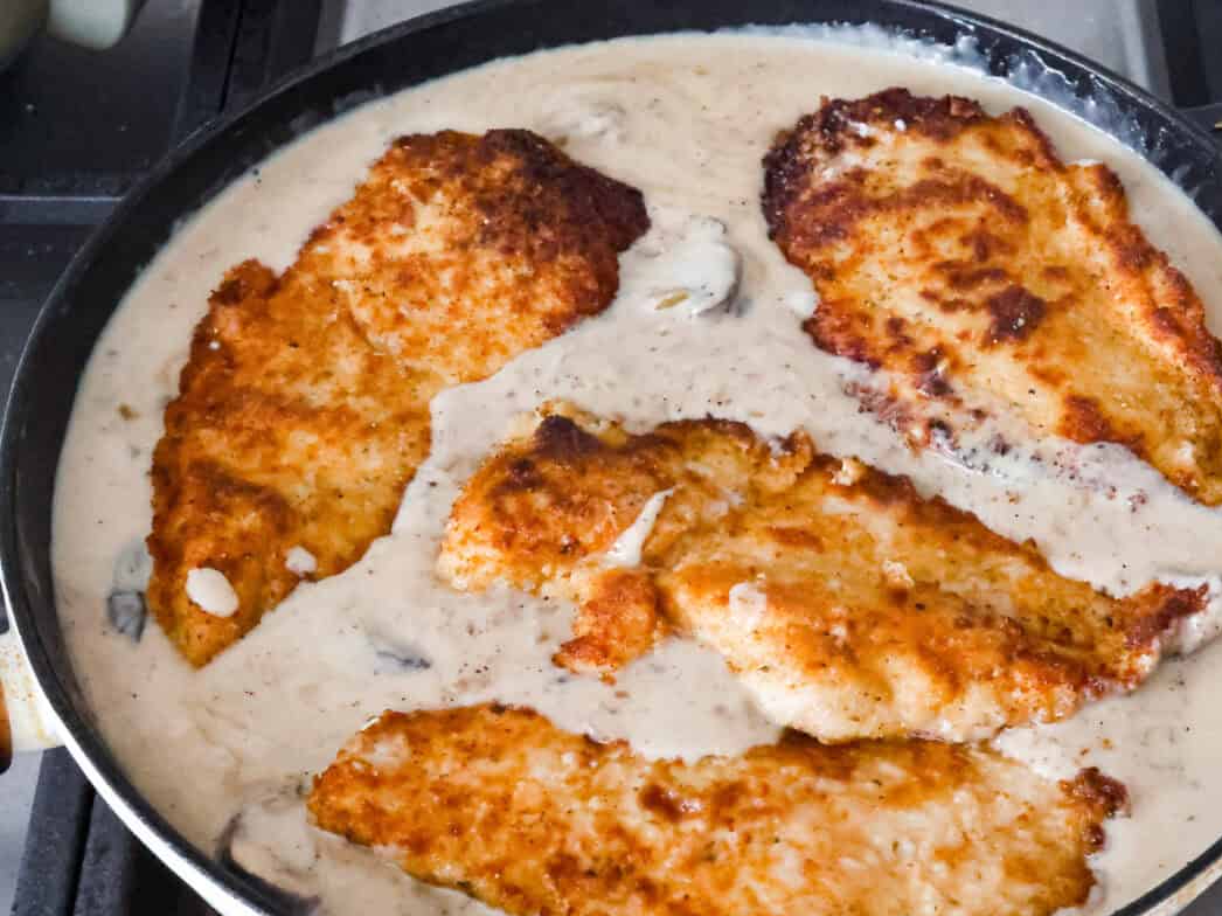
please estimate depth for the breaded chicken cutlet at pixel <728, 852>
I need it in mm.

Roughly 480 mm

